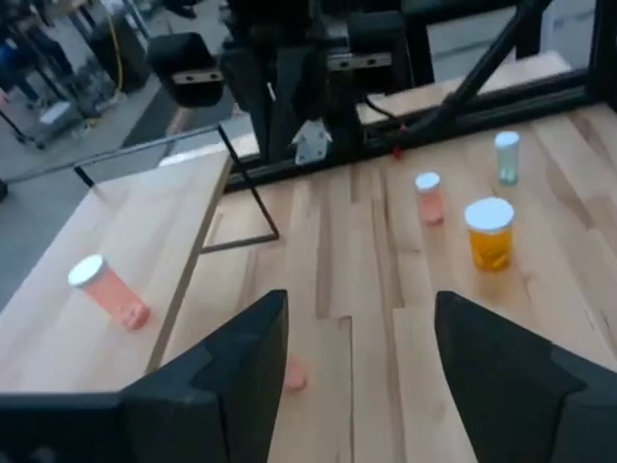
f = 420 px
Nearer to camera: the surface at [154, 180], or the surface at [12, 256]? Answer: Pretty sure it's the surface at [154, 180].
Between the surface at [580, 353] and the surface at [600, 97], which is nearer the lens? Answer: The surface at [580, 353].
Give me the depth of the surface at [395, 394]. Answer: About 14.5 inches from the camera.
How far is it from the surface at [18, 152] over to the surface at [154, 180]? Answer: About 161.9 inches.
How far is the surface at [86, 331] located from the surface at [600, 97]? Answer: About 25.8 inches, straight-line.
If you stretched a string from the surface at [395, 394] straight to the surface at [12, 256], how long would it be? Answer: Around 113.5 inches, point to point.
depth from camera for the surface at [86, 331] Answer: Its depth is about 13.4 inches.
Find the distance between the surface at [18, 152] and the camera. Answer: Somewhere near 148.5 inches.
